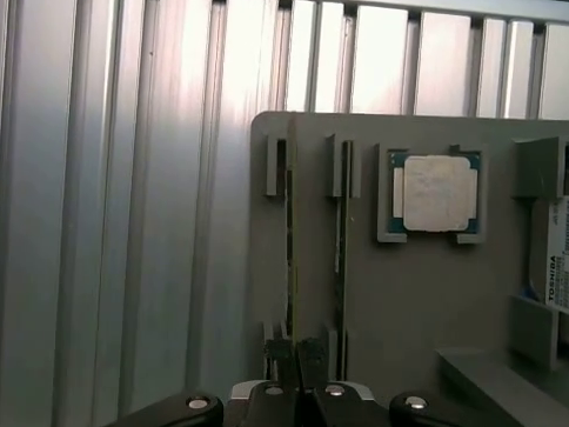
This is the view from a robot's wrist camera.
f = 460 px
Question: How much distance lies between the grey holder seen at [413, 315] and the point at [354, 272], point to point, in centimeters? Answer in JSON.
Answer: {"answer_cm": 4.5}

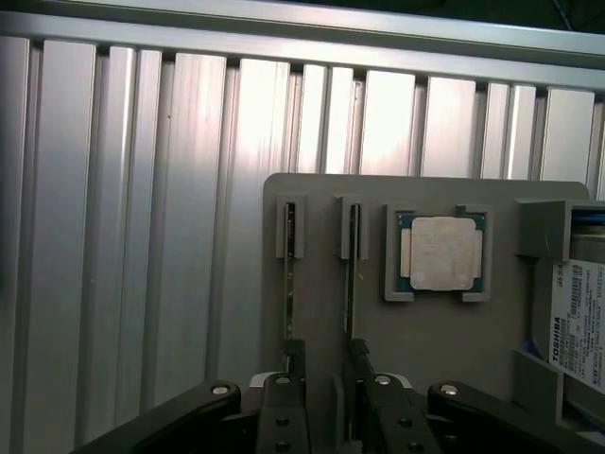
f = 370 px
Question: How much distance lies between the processor seen at [440, 253] and the ram seen at [352, 266], point to point, in centimeters? Answer in JSON.
Answer: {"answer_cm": 5.5}

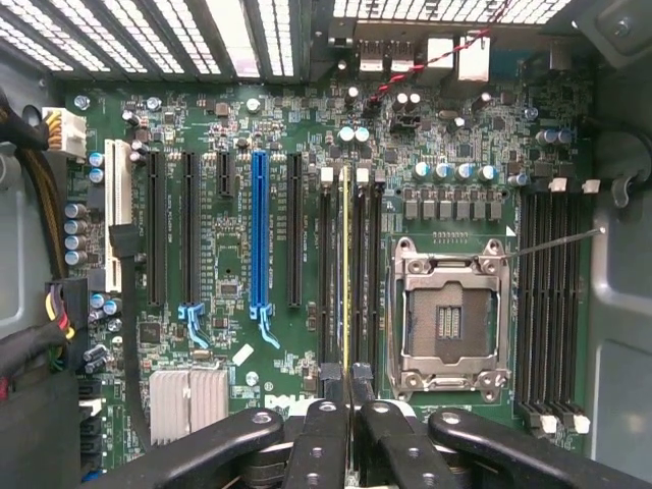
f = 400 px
Question: How much distance lies between the processor socket seen at [447, 316] and the point at [299, 172], point to point, in centimeters? Answer in JSON.
Answer: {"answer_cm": 12.7}

